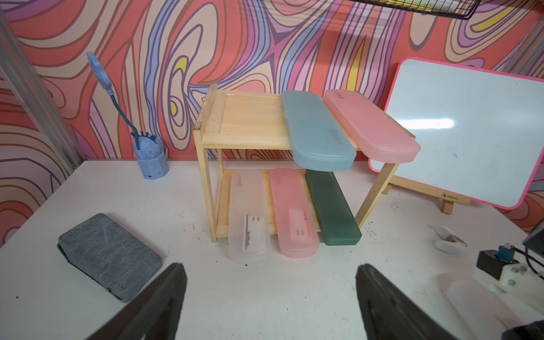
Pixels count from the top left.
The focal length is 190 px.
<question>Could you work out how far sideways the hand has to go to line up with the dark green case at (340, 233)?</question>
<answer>Just about 13.0 cm right.</answer>
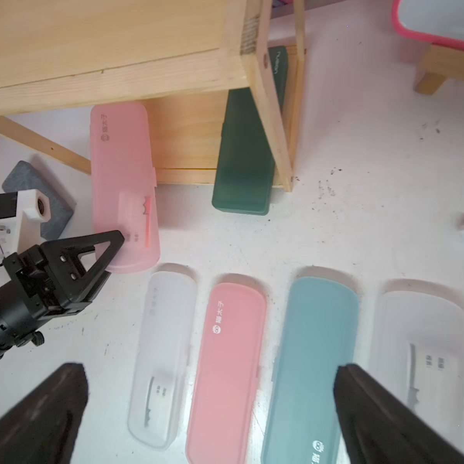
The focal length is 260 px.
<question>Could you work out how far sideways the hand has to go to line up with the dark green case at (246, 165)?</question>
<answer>Just about 3.5 cm right.</answer>
